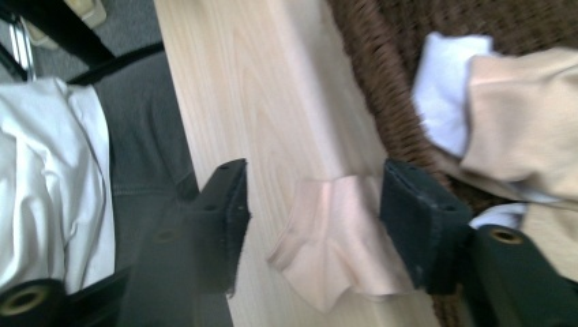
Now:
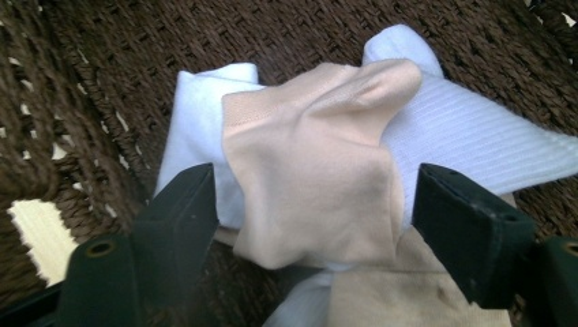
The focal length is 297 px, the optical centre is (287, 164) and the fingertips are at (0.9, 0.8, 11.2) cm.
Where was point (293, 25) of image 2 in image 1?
[523, 16]
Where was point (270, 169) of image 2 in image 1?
[514, 111]
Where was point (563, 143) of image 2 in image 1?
out of view
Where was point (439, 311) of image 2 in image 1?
out of view
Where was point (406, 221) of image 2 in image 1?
out of view
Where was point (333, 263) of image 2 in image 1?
[538, 194]
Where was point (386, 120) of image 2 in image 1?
out of view
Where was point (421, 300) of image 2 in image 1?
out of view
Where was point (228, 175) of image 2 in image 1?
[459, 113]
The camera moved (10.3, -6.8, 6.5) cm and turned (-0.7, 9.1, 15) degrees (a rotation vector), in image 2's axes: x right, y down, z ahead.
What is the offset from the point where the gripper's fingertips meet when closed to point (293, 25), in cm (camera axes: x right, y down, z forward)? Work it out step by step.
In image 1: (523, 16)
Lens distortion: small
Without the rotation = (523, 16) rotated by (0.7, -9.1, -15) degrees = (415, -20)
Disparity in x = 415 - 293 = 122 px
Pixels from centre = 415 - 287 = 128 px
Depth = (focal length * move right - pixels from centre * move ahead) / disparity = (297 * 10.3 - 128 * 6.5) / 122 = (3059.1 - 832) / 122 = 2227.1 / 122 = 18.3 cm
Right of the camera = (x - centre x) * depth / focal length = (293 - 287) * 18.3 / 297 = 0.4 cm
Down from the camera = (y - centre y) * depth / focal length = (25 - 164) * 18.3 / 297 = -8.6 cm
Offset = (right, down, depth) - fingertips = (0.4, -8.6, 18.3) - (0.9, 0.8, 11.2) = (-0.5, -9.4, 7.1) cm
Between the fingers? no
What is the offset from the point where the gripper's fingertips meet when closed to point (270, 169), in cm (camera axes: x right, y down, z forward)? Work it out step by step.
In image 1: (514, 111)
Lens distortion: small
Without the rotation = (514, 111) rotated by (0.7, -9.1, -15) degrees = (429, 66)
Disparity in x = 429 - 270 = 159 px
Pixels from centre = 429 - 287 = 142 px
Depth = (focal length * move right - pixels from centre * move ahead) / disparity = (297 * 10.3 - 142 * 6.5) / 159 = (3059.1 - 923) / 159 = 2136.1 / 159 = 13.4 cm
Right of the camera = (x - centre x) * depth / focal length = (270 - 287) * 13.4 / 297 = -0.8 cm
Down from the camera = (y - centre y) * depth / focal length = (169 - 164) * 13.4 / 297 = 0.2 cm
Offset = (right, down, depth) - fingertips = (-0.8, 0.2, 13.4) - (0.9, 0.8, 11.2) = (-1.7, -0.6, 2.2) cm
Between the fingers? no
